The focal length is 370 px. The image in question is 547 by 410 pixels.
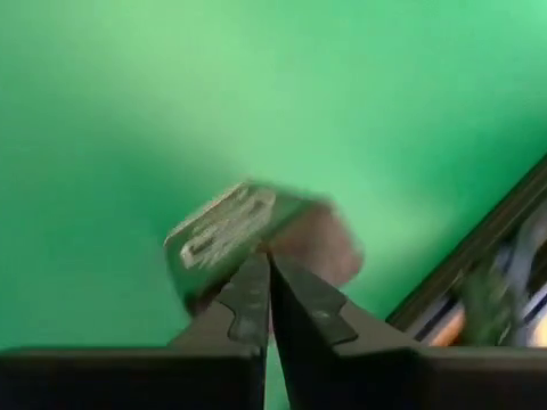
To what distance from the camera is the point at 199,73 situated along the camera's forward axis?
0.589 ft

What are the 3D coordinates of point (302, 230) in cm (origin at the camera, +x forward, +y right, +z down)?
(12.8, 1.0, 0.9)

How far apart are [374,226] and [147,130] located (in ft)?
0.465

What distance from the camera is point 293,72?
19.6cm

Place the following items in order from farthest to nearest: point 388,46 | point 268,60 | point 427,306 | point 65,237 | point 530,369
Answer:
1. point 427,306
2. point 388,46
3. point 268,60
4. point 65,237
5. point 530,369

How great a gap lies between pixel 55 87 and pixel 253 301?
5.78 inches

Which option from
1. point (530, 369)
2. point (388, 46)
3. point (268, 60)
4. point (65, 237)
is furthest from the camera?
point (388, 46)

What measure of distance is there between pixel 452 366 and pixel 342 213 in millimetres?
185

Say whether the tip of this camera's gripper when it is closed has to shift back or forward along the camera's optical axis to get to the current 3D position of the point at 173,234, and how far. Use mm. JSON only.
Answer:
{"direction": "forward", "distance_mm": 76}

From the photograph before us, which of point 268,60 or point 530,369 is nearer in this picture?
point 530,369

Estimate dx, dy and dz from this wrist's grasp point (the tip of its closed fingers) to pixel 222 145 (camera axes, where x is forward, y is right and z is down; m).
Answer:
(0.079, -0.027, -0.050)

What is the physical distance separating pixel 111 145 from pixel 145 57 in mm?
45

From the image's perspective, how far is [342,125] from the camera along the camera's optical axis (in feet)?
0.693

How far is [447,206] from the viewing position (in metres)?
0.246

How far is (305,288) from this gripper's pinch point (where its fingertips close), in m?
0.031

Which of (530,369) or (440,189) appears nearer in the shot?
(530,369)

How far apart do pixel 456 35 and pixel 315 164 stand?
11.7 cm

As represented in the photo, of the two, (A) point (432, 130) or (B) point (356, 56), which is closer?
(B) point (356, 56)

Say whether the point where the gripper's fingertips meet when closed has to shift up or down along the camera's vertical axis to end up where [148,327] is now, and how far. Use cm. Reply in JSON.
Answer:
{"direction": "down", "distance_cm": 4.6}

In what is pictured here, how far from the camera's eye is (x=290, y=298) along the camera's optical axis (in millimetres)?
82

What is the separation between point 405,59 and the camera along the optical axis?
219 millimetres

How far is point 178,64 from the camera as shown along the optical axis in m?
0.175

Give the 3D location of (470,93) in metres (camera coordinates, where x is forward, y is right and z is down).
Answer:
(0.239, 0.120, -0.069)

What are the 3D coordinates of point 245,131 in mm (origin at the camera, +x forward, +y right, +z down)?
(192, -15, -38)

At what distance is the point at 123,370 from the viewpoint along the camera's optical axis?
34 millimetres

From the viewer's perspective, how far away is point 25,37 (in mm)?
151

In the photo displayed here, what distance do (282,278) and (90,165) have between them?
0.125m
